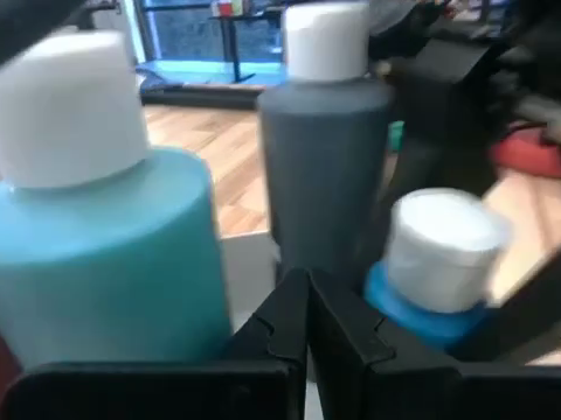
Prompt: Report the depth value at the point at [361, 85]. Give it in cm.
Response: The point at [361, 85] sits about 12.3 centimeters away.

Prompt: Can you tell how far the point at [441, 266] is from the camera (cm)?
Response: 9.0 centimeters from the camera.

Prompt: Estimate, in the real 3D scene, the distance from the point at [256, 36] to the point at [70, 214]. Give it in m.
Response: That's roughly 5.054 meters.

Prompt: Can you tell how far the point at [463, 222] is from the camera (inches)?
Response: Maybe 3.8 inches.

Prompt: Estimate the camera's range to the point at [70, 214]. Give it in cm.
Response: About 6.5 centimeters from the camera.

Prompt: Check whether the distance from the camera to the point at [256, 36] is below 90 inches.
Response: No.

